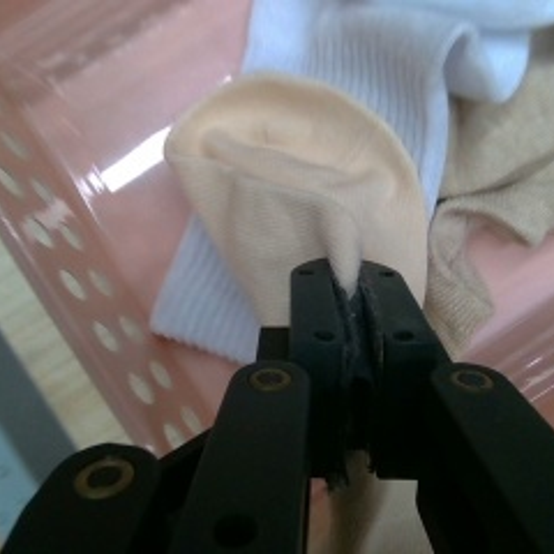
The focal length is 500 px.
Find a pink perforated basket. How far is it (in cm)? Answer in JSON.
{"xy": [24, 93], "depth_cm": 15.6}
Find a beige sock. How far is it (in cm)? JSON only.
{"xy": [292, 165], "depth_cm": 12.1}
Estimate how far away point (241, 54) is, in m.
0.158
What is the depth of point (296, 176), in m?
0.118
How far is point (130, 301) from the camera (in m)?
0.151
